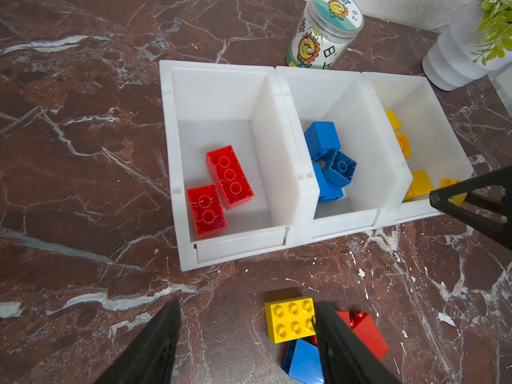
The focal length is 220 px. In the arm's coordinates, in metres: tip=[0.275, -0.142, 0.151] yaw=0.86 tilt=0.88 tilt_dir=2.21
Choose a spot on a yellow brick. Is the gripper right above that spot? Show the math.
Yellow brick: at (290, 319)
Where the gripper would land: (208, 297)
Offset right in the picture ≈ 0.080 m
Offset up in the picture ≈ -0.019 m
Picture right, in the arm's axes = (cos(yaw), sin(yaw)) = (cos(0.86), sin(0.86)) = (0.652, 0.758)
Picture up, in the arm's axes = (-sin(yaw), cos(yaw)) = (-0.758, 0.652)
Move = offset right · picture right + offset up · picture up = 0.080 · (0.652, 0.758) + (-0.019) · (-0.758, 0.652) = (0.067, 0.048) m
New position = tip + move = (0.275, -0.142) + (0.067, 0.048) = (0.342, -0.094) m
Length of the move = √(0.067² + 0.048²) = 0.082 m
Lined up (within 0.02 m)? 0.082 ≥ 0.02, so no
